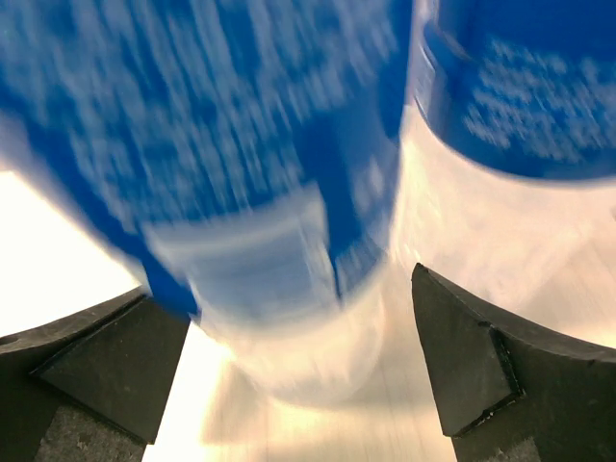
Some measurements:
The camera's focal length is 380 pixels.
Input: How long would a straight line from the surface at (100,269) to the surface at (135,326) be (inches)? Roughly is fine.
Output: 4 inches
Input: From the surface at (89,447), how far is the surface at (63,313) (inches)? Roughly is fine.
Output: 4 inches
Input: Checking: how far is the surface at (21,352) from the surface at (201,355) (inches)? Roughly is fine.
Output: 4 inches
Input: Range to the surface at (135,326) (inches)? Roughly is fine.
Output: 4 inches
